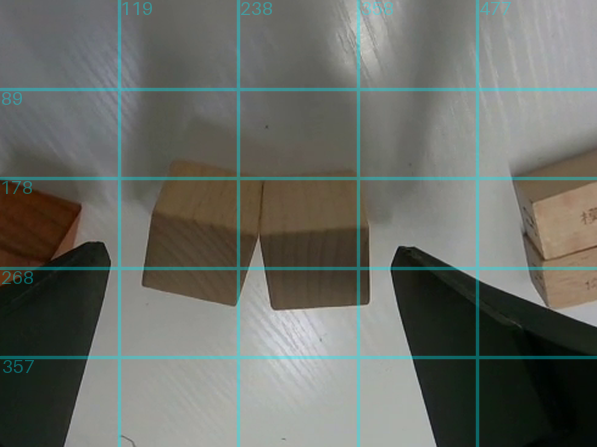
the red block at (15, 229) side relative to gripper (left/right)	left
